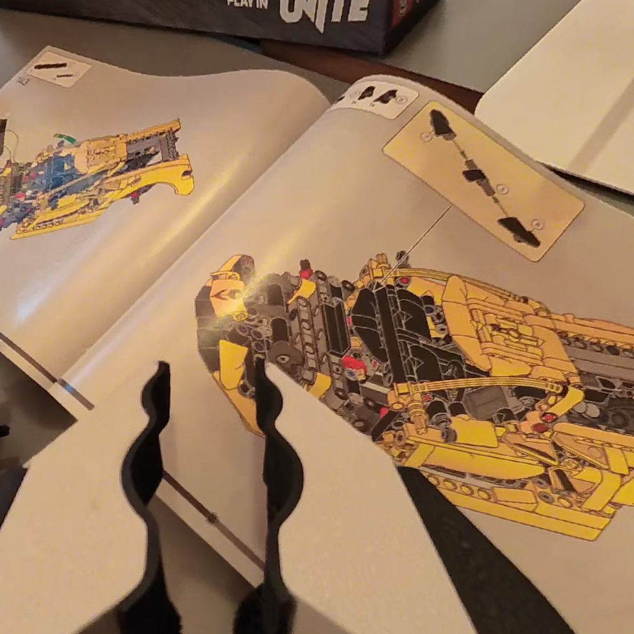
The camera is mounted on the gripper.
How much distance lies between the open booklet near [139, 134] and pixel [283, 314], point to point?
167 mm
how far away is pixel [131, 94] from the camera in this shot
323 mm
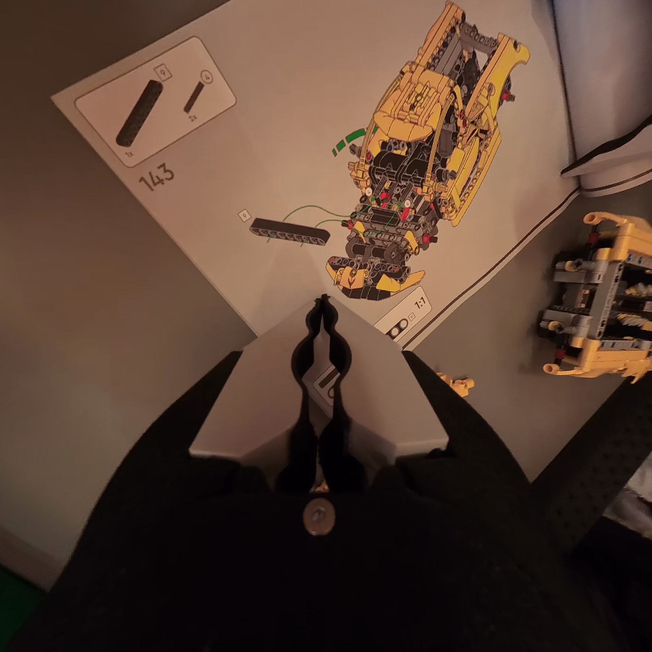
How much distance lies between pixel [401, 401] and the model near [599, 300], point to point?
213 mm
how far away is the booklet near [282, 88] from the camera in this shot
125 mm
